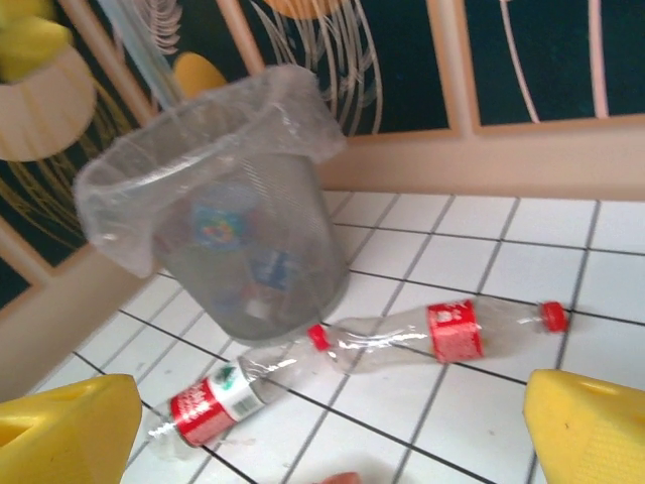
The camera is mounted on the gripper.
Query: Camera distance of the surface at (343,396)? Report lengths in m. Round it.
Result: 0.44 meters.
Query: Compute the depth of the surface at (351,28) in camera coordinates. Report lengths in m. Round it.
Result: 0.57 meters.
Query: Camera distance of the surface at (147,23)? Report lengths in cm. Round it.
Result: 77 centimeters.
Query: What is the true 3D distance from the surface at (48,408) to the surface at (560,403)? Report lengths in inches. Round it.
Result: 4 inches.
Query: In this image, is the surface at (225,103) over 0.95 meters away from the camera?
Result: No.
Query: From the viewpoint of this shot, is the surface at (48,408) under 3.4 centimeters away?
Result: No.
